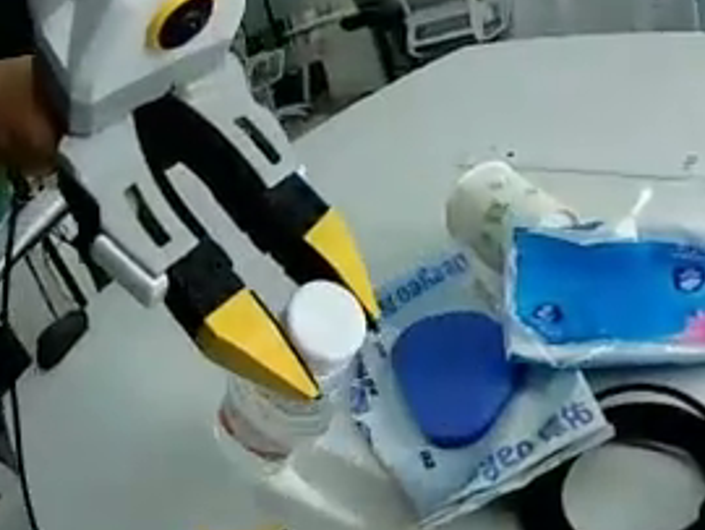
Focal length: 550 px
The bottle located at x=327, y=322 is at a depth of 21 cm.
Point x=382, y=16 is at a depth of 367 cm.
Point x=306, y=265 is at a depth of 23 cm.
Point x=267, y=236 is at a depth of 23 cm.
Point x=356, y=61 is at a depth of 480 cm.
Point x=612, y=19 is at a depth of 115 cm.
